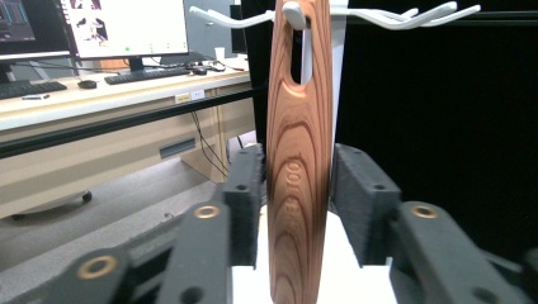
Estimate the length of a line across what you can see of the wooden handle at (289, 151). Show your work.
Actual size ≈ 2.3 cm
Opposite edges: (267, 151), (332, 152)
Size in the image = √((332 - 267)² + (152 - 151)²) = 65 px
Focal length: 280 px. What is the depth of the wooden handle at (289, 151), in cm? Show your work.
Depth = focal length × actual size / size in the image = 280 × 2.3 / 65 = 9.9 cm
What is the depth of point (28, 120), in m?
1.01
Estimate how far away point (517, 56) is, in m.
0.82
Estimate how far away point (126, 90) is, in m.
1.27
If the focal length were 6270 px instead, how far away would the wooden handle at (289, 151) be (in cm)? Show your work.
Depth = focal length × actual size / size in the image = 6270 × 2.3 / 65 = 221.9 cm
